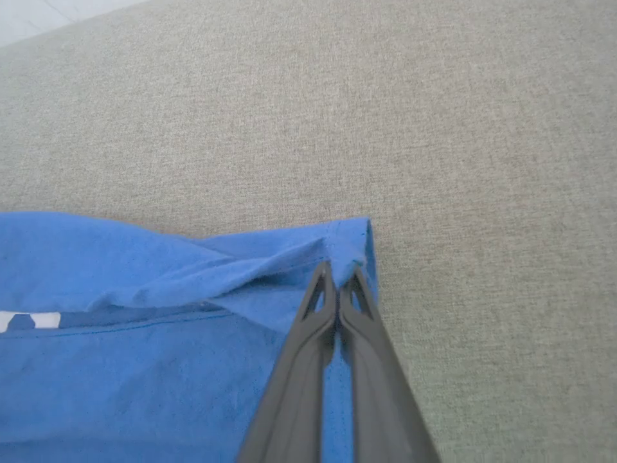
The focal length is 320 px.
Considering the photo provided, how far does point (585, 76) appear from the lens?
16.6 centimetres

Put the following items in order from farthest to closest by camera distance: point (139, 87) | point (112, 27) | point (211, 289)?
point (112, 27), point (139, 87), point (211, 289)

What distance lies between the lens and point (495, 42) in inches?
7.48

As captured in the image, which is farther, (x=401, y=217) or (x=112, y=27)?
(x=112, y=27)

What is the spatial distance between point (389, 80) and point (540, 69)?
9.0cm

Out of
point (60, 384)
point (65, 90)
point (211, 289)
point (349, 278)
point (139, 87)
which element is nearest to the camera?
point (349, 278)

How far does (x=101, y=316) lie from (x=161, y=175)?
87 mm

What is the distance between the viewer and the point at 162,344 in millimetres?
161

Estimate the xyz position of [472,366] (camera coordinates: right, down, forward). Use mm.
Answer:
(73, 60, 134)

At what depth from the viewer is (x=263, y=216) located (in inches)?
7.02

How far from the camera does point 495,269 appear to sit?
5.58 inches

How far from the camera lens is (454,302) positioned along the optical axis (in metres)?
0.142

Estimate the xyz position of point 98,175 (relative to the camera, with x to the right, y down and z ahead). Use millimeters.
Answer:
(-139, -37, 221)

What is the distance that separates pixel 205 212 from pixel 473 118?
6.36 inches

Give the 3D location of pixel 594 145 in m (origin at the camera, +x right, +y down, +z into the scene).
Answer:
(0.150, -0.046, 0.150)

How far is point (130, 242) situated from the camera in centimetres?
16.3

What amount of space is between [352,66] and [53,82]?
27.1 cm

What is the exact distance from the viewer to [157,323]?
0.166m

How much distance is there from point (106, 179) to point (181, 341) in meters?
0.126

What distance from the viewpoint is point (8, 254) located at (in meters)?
0.187

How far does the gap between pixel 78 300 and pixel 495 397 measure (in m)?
0.208

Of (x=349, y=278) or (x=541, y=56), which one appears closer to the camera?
(x=349, y=278)
